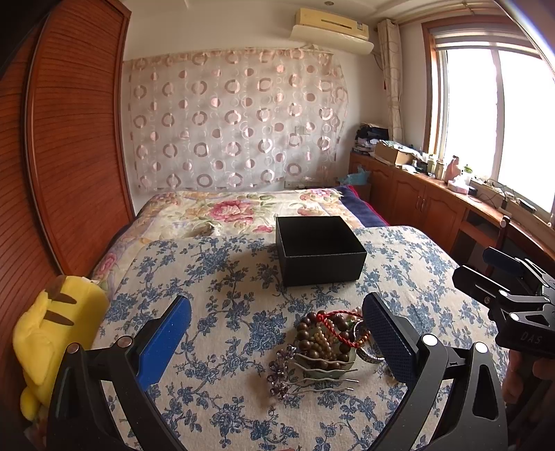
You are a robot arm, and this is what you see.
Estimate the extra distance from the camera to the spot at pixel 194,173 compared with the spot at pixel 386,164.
0.3m

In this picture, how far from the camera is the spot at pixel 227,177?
2.1m

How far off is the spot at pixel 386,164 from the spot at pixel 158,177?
2.2m

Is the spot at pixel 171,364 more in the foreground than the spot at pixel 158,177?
Yes

